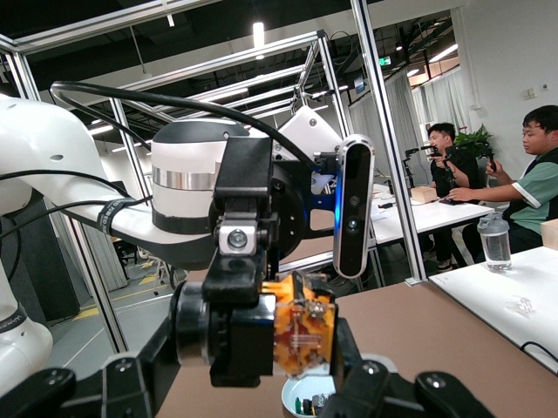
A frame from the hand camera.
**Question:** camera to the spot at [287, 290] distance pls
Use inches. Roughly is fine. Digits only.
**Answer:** 5

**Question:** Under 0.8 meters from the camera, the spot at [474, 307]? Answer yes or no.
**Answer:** No

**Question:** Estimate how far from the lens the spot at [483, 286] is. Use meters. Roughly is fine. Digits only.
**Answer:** 1.09

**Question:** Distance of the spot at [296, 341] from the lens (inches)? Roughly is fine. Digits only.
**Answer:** 5

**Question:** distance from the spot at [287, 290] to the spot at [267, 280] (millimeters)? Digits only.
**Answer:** 12

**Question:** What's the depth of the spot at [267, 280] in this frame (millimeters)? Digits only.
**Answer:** 147

